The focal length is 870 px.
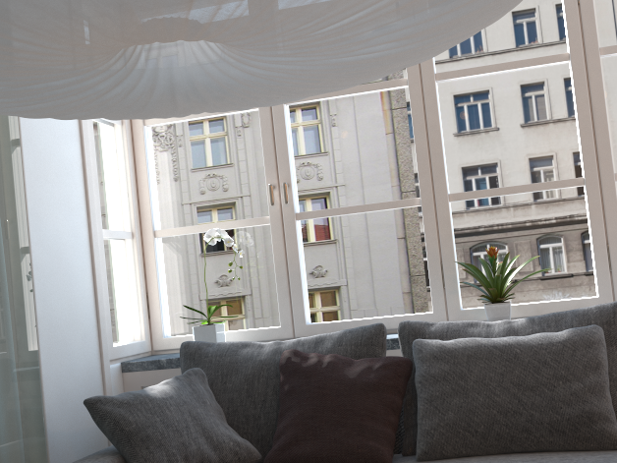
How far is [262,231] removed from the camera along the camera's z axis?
63257mm

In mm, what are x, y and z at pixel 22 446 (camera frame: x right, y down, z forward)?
(-978, 735, 2969)

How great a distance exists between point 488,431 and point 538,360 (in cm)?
29

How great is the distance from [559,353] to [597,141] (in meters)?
1.14

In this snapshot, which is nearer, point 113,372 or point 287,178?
point 113,372

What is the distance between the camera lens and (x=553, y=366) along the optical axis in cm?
284

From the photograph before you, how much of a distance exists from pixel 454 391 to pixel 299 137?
60.1 meters

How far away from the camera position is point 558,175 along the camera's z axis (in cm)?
5637

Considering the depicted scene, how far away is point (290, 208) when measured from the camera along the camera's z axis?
3.92m

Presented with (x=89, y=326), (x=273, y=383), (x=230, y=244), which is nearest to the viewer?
(x=273, y=383)

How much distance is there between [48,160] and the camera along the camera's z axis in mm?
3365

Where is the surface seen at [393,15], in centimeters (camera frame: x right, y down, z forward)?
(14, -34, 139)

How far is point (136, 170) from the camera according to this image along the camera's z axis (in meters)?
4.12

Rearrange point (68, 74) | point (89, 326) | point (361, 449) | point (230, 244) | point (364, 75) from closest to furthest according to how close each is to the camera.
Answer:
point (68, 74), point (364, 75), point (361, 449), point (89, 326), point (230, 244)

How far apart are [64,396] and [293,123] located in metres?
60.0

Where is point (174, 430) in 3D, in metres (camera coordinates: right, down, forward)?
(-0.45, 0.67, 2.92)

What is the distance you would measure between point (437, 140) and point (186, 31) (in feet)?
8.34

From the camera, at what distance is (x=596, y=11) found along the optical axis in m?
55.0

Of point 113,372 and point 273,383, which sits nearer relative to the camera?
point 273,383

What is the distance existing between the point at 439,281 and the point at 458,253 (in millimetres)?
56306

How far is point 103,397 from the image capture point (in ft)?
9.82

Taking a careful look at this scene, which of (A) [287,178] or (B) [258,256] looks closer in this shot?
(A) [287,178]

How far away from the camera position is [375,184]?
6060 cm
